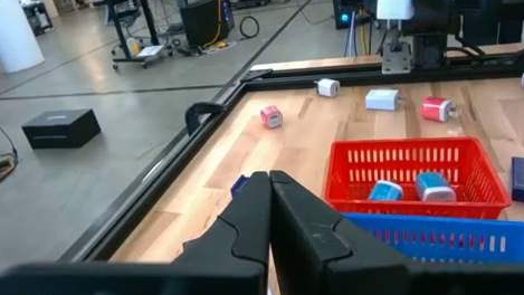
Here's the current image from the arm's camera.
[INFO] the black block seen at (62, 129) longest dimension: 619 mm
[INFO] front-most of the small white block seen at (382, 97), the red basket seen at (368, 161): The red basket
